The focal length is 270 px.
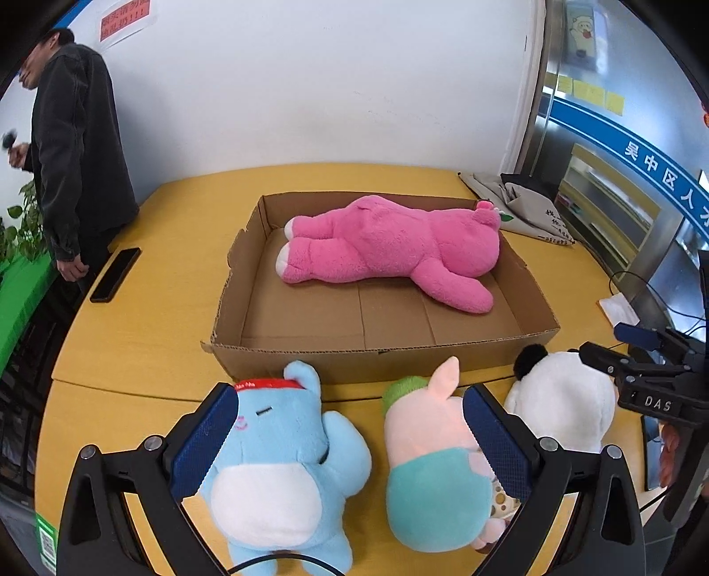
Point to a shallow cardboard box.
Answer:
(376,355)

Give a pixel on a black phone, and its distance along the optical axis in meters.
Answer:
(116, 275), 0.411 meters

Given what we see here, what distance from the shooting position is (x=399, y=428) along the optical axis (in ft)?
0.742

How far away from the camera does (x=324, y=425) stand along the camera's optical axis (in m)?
0.236

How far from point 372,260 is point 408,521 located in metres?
0.320

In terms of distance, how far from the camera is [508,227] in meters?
0.597

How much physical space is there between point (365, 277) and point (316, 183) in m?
0.431

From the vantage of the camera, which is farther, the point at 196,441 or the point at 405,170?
the point at 405,170

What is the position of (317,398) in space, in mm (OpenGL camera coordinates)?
(-31, -89, -247)

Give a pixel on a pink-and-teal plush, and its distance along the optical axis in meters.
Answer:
(430, 469), 0.183 meters

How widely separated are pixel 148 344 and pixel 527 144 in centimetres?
126.5

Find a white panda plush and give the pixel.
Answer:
(562,399)

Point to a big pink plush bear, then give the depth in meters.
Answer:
[390, 248], 0.373 meters

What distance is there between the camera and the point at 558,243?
1.957ft

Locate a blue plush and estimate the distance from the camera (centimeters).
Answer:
(274,465), 17.9 centimeters

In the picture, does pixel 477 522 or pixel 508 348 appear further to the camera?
pixel 508 348

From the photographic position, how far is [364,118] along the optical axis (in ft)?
2.353

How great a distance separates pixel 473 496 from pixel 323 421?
0.151m

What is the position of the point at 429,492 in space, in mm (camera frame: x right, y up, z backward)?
(62, -148, -170)

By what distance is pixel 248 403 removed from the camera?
20.7cm

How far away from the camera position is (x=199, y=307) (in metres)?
0.383

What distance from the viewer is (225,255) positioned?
18.48 inches

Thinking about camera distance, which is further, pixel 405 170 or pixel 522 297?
pixel 405 170
